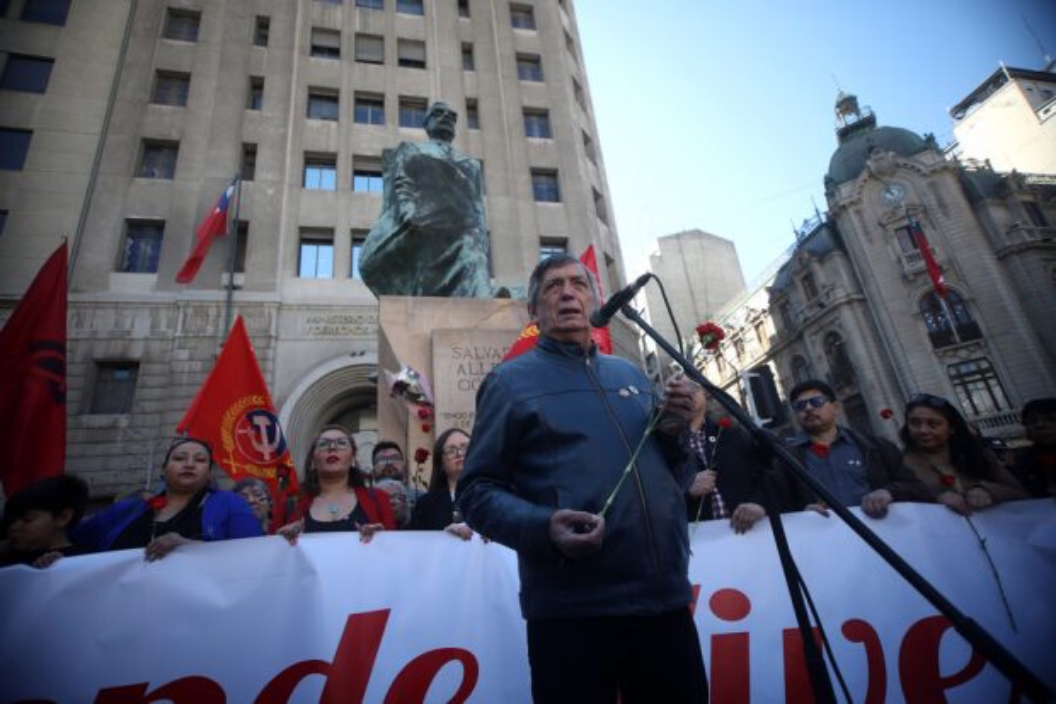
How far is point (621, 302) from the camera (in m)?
1.90
